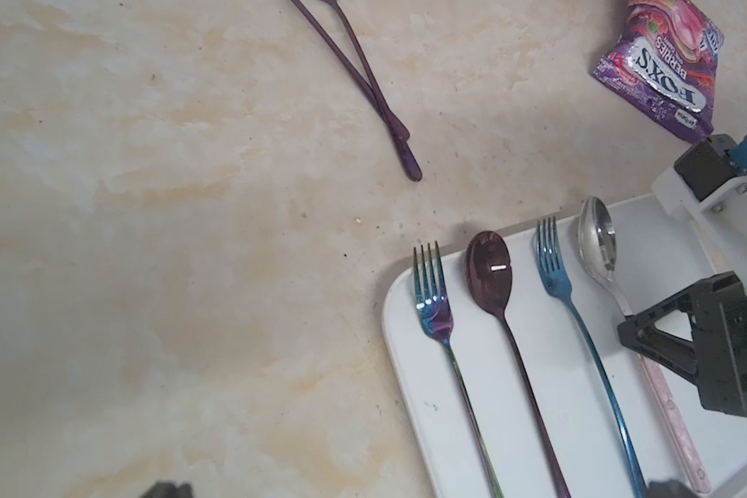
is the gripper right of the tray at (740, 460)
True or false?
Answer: False
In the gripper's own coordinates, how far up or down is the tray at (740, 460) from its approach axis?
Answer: 22.6 cm down
